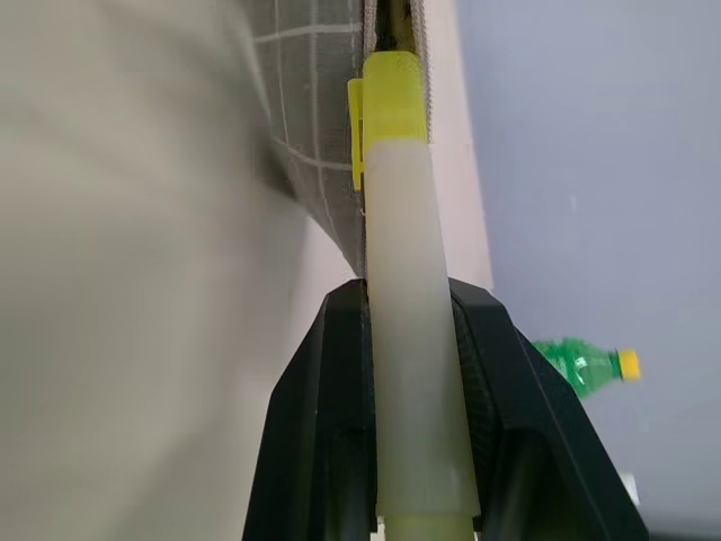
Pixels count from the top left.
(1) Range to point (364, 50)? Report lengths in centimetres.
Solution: Somewhere near 10.5 centimetres.
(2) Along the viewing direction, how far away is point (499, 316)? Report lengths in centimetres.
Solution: Point (499, 316) sits about 7.2 centimetres away.
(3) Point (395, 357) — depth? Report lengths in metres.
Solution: Depth: 0.070 metres.
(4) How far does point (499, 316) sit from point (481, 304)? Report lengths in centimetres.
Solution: Best guess: 0.4 centimetres.
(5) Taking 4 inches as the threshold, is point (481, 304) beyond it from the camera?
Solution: no
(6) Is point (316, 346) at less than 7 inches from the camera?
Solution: yes
